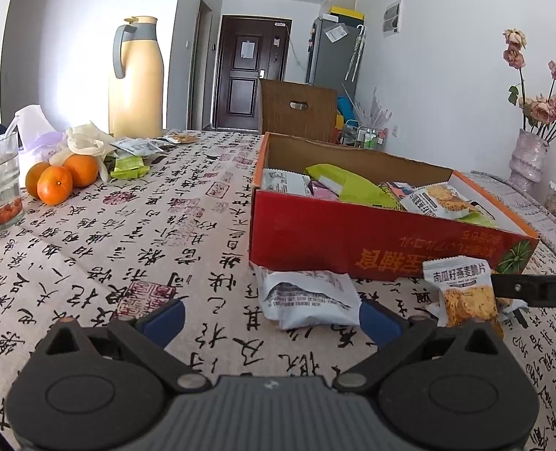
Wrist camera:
please estimate depth for pixel (x=344, y=80)
[m] Reply in plain English. I'd say 2.75 meters.
Depth to pixel (x=171, y=202), please. [m] Reply in plain English. It's about 0.31 meters away.
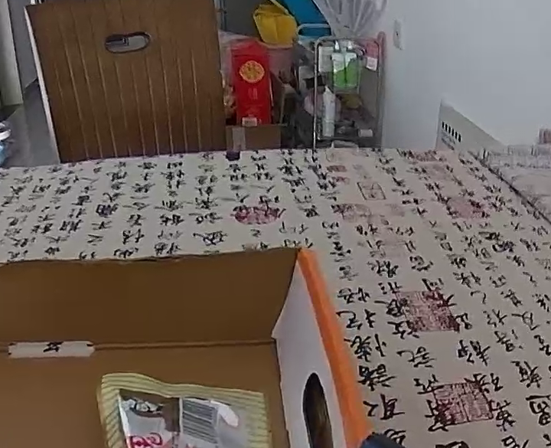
please estimate depth for pixel (x=279, y=286)
[m] Reply in plain English. I'd say 0.34 meters.
Depth to pixel (x=454, y=380), please. [m] Reply in plain English. It's about 0.33 meters away.
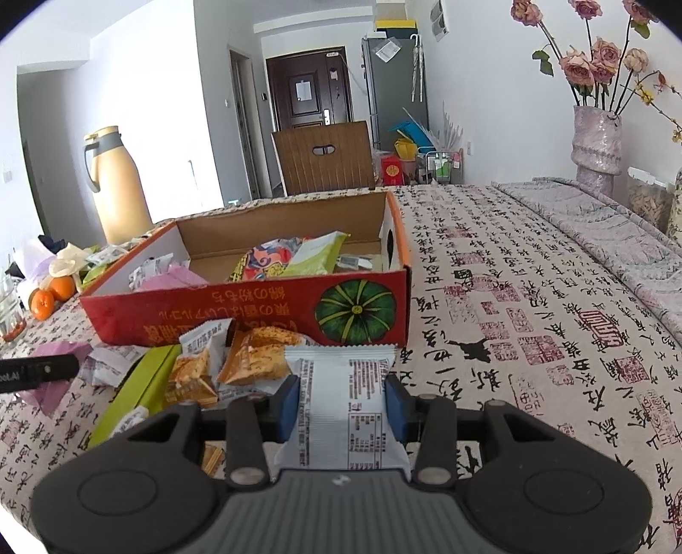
please estimate depth for pixel (x=430, y=282)
[m] Reply in plain English. I'd say 0.33 meters.
Depth to pixel (x=239, y=167), please. [m] Reply in plain English. It's about 3.22 meters away.
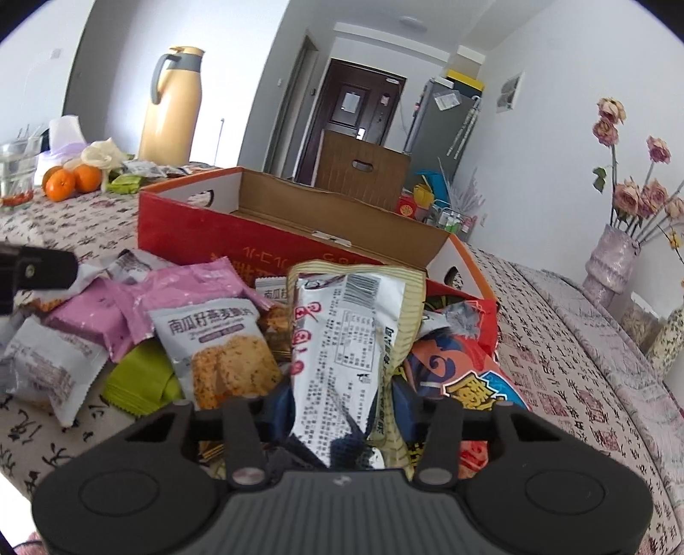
please estimate depth for pixel (x=418, y=431)
[m] Reply in plain English. I'd say 0.09 meters.
Depth to pixel (x=411, y=197), please. [m] Reply in plain English. It's about 2.04 meters away.
